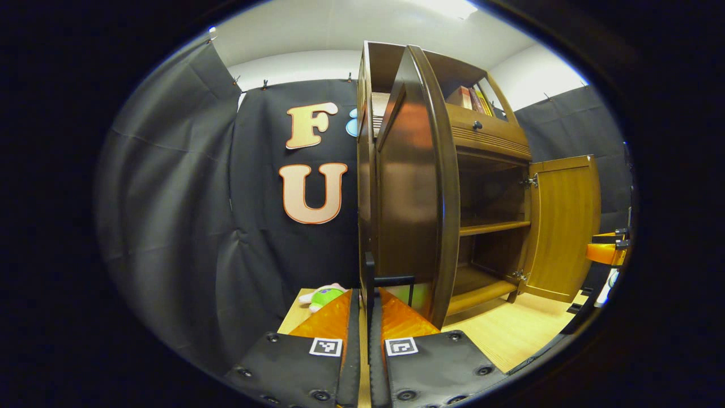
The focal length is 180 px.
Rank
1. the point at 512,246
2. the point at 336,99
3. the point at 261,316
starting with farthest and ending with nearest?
the point at 336,99, the point at 261,316, the point at 512,246

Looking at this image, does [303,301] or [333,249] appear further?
[333,249]

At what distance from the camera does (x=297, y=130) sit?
81.3cm

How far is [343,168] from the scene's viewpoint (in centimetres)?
80.5

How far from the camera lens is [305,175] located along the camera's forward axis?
809 mm

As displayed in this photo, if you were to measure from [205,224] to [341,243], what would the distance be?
2.043 feet

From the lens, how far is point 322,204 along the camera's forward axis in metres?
0.81

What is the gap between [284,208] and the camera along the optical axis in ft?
2.69

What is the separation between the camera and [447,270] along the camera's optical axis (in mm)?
153

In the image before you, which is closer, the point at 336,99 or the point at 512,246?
the point at 512,246

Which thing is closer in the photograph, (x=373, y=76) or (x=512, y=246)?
(x=512, y=246)

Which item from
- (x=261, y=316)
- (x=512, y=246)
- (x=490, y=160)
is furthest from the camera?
(x=261, y=316)

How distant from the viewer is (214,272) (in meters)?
0.51

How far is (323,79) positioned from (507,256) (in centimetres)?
143.2

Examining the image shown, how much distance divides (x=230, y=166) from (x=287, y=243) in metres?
0.53

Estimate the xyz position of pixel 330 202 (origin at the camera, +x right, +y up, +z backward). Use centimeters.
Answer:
(-13.9, 2.0, -81.0)

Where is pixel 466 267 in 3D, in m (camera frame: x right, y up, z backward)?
(0.516, -0.341, -0.736)

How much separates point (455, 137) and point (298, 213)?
730 millimetres

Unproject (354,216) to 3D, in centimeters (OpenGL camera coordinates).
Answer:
(-2.9, -5.3, -82.3)

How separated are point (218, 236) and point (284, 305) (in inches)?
22.91

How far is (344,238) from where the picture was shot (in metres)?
0.84

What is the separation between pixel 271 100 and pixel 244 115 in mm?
198

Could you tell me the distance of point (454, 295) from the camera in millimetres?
504
